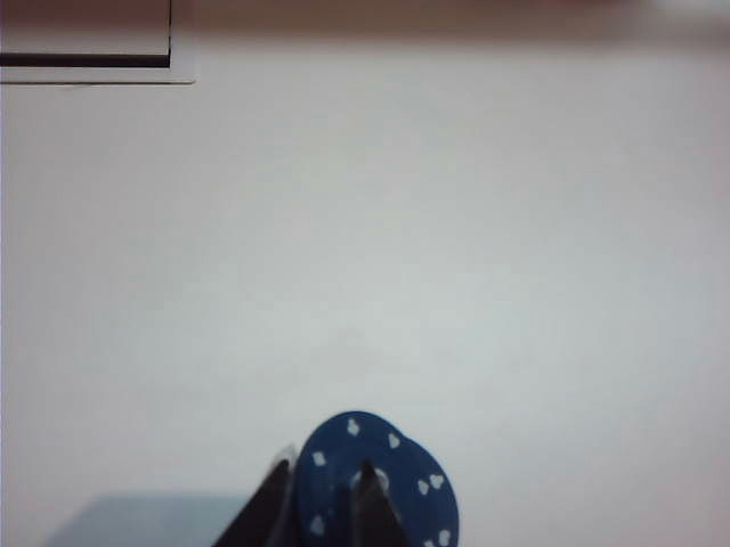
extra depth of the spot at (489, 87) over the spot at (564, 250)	8.2 centimeters
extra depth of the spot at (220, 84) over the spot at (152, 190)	5.6 centimeters
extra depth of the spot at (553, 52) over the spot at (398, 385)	17.8 centimeters
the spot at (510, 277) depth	23.1 centimeters
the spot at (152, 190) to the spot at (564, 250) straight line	19.2 centimeters
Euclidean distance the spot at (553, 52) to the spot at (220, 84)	23.2 centimeters
